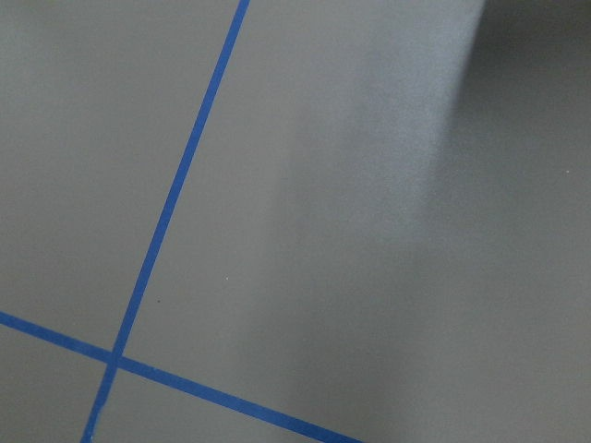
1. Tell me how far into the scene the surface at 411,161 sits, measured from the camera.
About 362 mm.
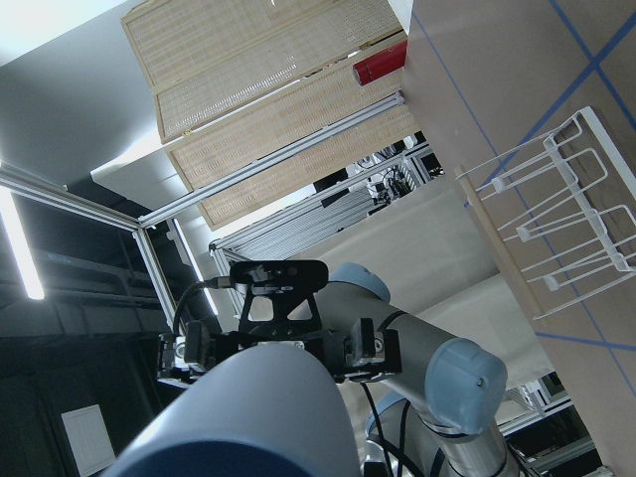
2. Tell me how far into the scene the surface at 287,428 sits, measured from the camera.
About 108 mm.
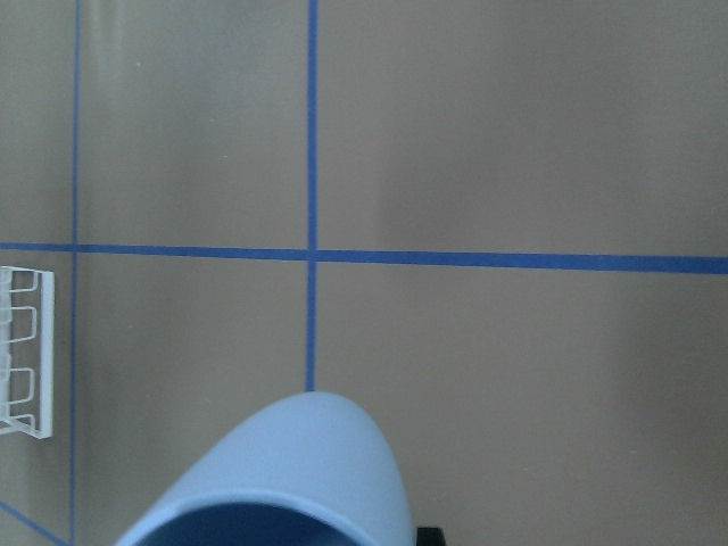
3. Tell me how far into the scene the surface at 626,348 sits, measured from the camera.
About 323 mm.
